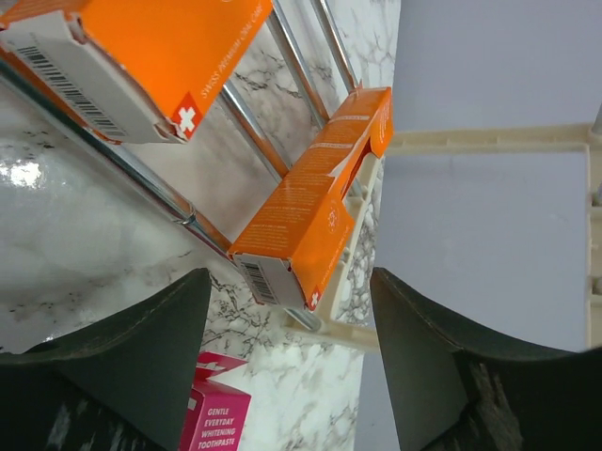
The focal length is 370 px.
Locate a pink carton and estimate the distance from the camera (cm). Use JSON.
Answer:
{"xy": [212, 413], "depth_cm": 16.0}

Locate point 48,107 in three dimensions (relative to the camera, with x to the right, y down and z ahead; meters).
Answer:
(-0.073, -0.035, 0.105)

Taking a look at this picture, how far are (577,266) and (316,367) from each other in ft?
1.020

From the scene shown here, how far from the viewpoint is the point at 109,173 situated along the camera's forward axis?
14.2cm

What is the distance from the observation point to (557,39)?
1.387ft

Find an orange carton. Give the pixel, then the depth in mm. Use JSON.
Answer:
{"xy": [301, 225], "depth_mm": 162}

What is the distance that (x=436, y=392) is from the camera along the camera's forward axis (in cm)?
7.3

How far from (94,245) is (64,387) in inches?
3.60

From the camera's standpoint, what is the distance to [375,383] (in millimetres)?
489

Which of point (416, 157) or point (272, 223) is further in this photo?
point (416, 157)

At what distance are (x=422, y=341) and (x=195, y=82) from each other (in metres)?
0.083

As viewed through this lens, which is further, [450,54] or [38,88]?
[450,54]

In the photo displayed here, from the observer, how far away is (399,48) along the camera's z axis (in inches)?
19.97

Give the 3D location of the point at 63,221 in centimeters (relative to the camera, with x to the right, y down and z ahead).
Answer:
(-8.5, -0.2, 12.9)

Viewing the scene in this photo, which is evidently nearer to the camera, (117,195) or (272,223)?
(117,195)

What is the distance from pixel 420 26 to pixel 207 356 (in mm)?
506

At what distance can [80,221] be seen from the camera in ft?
0.441

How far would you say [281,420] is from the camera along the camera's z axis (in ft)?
0.939

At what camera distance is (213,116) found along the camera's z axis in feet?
0.620
